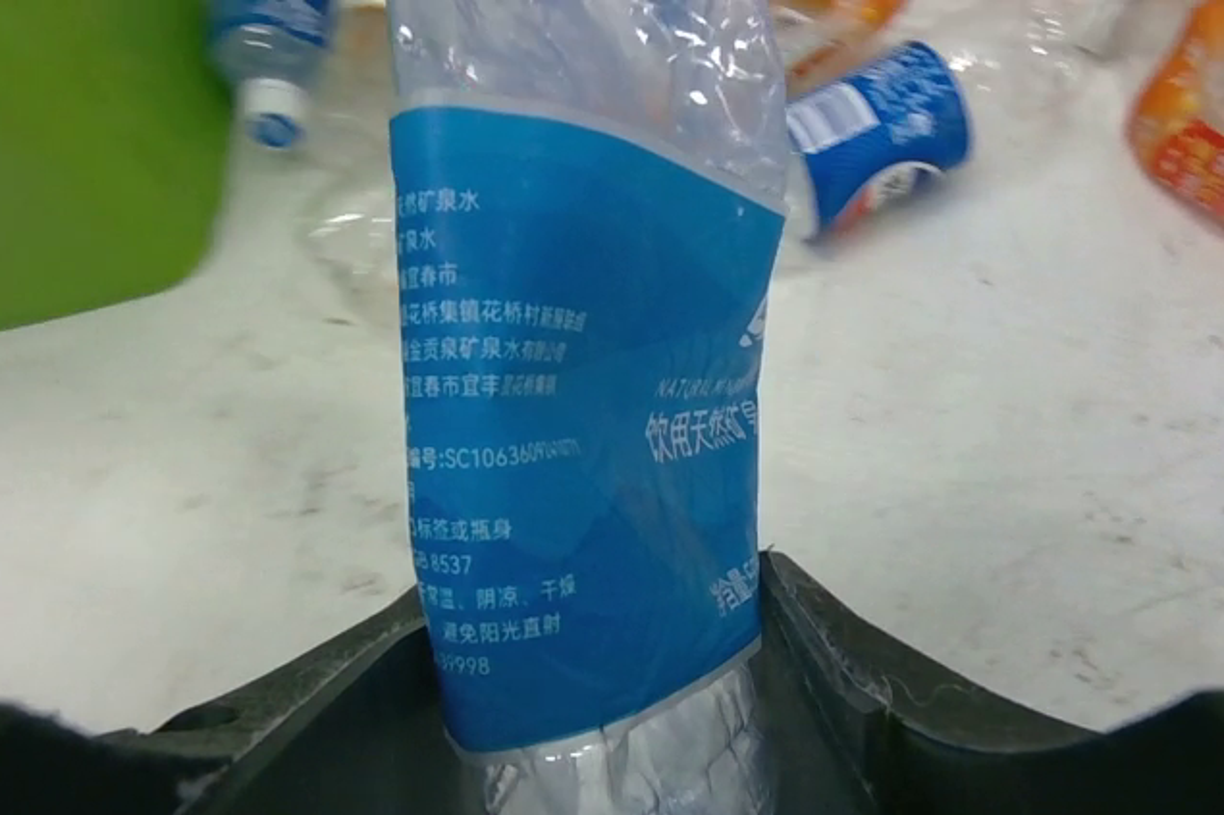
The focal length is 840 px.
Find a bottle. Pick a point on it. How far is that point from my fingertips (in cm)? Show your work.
Where the fingertips would meet: at (622, 564), depth ≈ 14.9 cm
Bottle: at (268, 72), depth ≈ 43.8 cm
Ahead = object depth - fingertip depth = 43.8 - 14.9 = 28.9 cm
Right of the fingertips ≈ -19.3 cm
Down from the fingertips ≈ -22.4 cm
Distance = sqrt(ahead^2 + right^2 + down^2) = sqrt(28.9^2 + (-19.3)^2 + (-22.4)^2) = 41.3 cm
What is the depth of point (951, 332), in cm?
35.8
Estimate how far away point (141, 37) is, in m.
0.409
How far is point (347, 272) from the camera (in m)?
0.378
